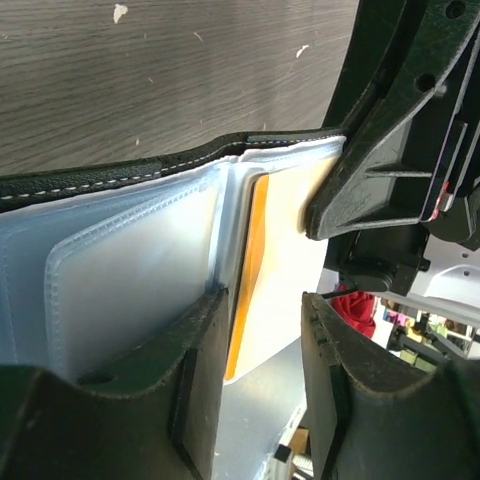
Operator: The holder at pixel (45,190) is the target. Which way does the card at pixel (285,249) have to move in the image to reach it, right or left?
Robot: Left.
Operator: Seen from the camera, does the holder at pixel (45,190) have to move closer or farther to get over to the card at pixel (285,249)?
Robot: Farther.
